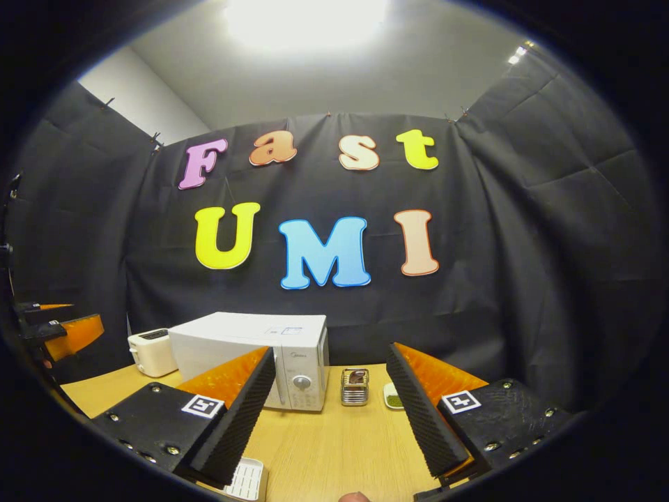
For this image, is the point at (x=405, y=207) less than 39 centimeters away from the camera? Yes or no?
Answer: No.
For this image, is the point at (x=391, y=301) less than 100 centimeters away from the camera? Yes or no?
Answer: Yes.
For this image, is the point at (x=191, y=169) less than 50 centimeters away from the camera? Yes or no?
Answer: No.
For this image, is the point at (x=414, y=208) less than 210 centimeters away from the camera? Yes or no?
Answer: Yes.
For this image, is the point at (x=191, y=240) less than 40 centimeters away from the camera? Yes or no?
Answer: No.
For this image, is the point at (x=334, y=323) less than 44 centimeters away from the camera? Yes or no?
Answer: No.
